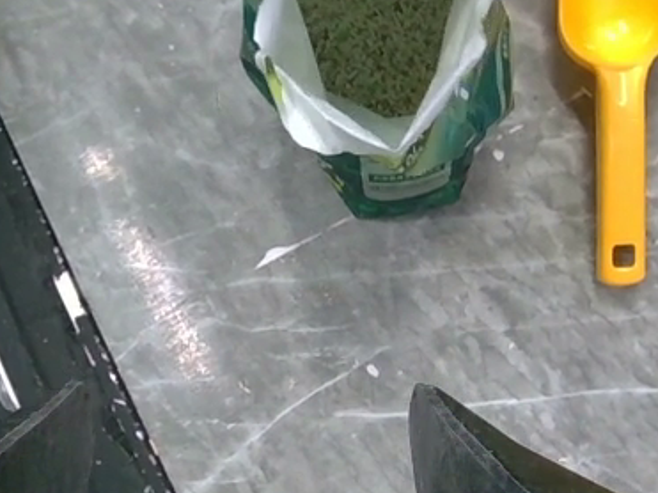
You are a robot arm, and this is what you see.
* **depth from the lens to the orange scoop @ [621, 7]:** 0.371 meters.
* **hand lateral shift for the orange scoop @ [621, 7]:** Right: 0.190 meters.
